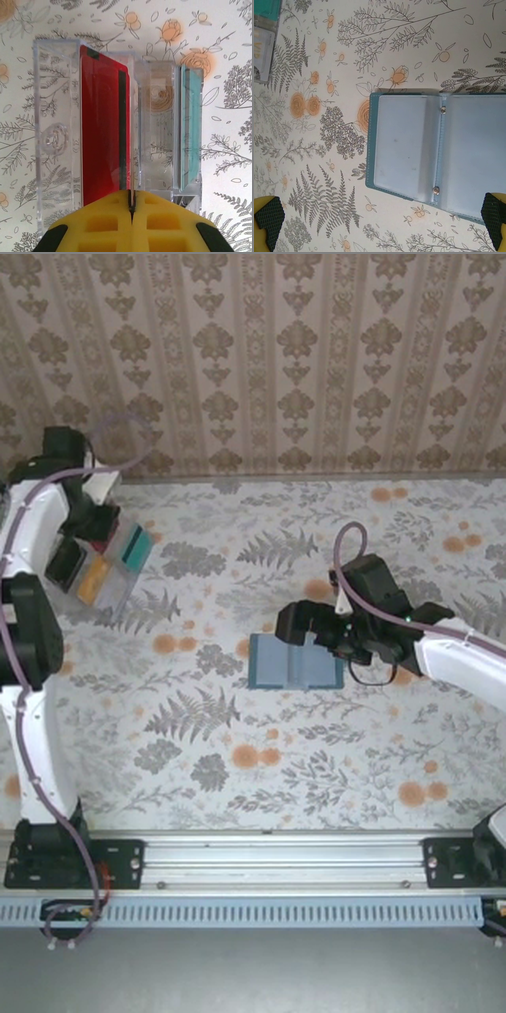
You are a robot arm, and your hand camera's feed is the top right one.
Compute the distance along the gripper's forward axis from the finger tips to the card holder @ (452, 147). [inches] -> Roughly 3.0 in.
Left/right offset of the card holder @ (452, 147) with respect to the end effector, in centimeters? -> Probably 5.9 cm right.
